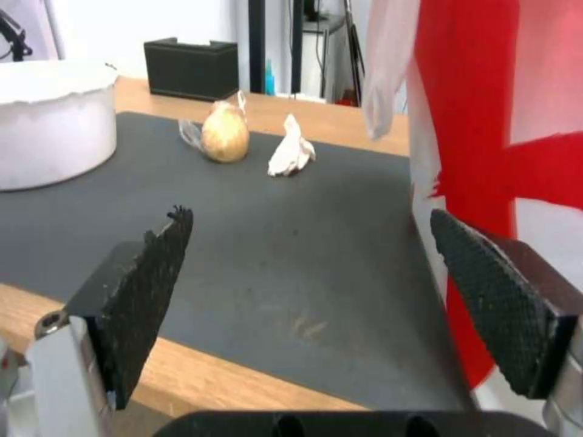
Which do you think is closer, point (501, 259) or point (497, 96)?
point (501, 259)

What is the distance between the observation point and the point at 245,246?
1.116ft

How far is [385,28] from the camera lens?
191 mm

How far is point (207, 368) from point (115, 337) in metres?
0.18

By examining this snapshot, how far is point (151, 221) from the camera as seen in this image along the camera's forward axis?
36.3 cm

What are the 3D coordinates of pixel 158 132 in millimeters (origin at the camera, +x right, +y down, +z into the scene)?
(-261, -124, 575)

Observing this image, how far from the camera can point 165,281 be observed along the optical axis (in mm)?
101

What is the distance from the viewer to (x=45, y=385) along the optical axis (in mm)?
60

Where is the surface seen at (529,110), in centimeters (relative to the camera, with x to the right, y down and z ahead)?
(12.0, -4.0, 14.8)

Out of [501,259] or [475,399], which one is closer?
[501,259]

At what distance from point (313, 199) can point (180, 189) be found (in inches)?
7.47

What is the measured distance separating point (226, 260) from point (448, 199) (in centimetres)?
21.9

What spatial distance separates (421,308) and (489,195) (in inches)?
5.34

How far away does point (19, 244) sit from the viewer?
0.33 metres

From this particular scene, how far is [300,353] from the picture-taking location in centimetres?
24.8

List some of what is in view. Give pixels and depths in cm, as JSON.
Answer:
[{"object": "napkin", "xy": [291, 154], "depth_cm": 45.1}, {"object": "dark mat", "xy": [291, 243], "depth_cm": 34.7}]

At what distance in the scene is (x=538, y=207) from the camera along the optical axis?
151 millimetres

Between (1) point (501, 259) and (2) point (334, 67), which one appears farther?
(2) point (334, 67)
